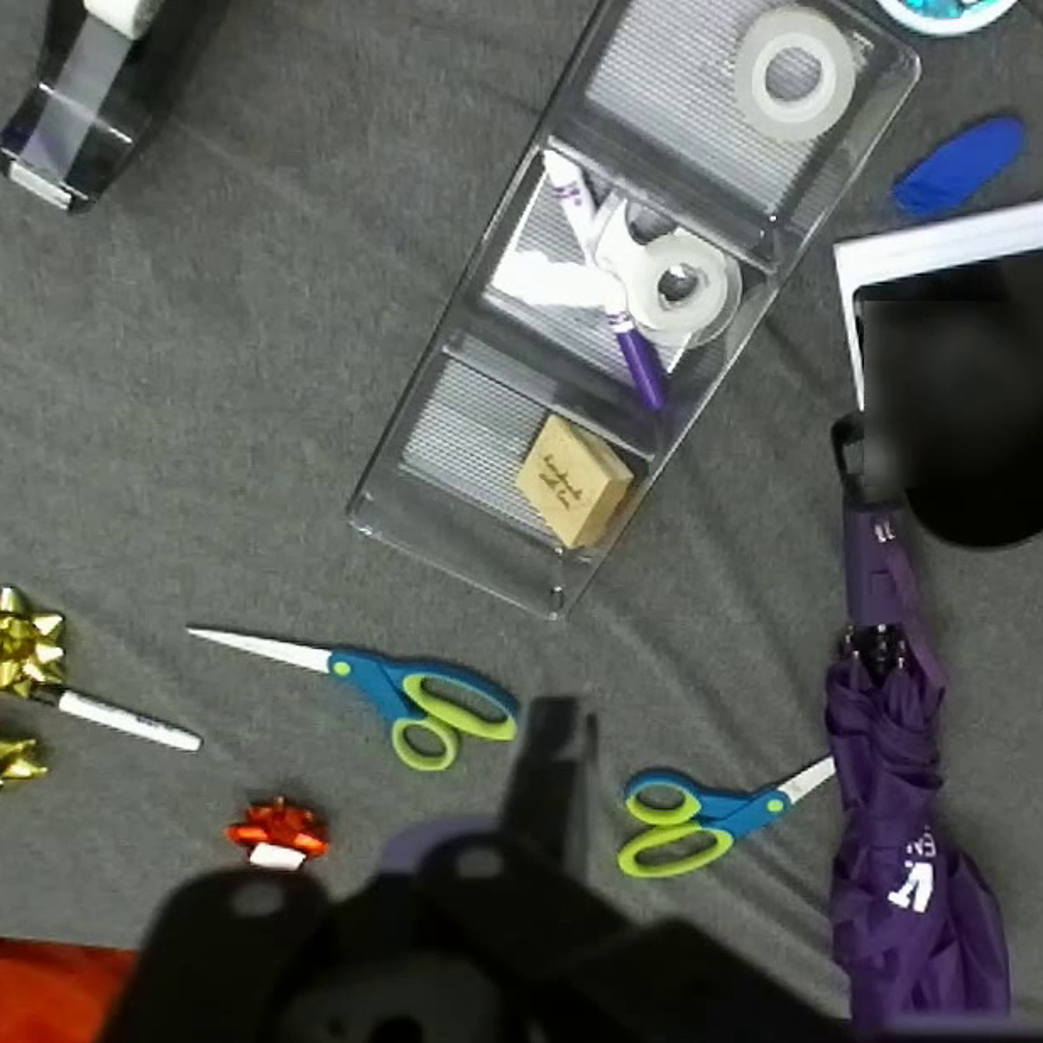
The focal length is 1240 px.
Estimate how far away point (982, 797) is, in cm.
82.8
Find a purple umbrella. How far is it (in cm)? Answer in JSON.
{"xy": [884, 797], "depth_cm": 76.2}
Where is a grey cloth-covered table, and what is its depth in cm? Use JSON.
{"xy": [215, 372], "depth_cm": 65.6}
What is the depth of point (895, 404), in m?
0.603
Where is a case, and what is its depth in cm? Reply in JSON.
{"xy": [430, 514], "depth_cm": 70.6}
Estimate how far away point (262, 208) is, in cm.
60.6
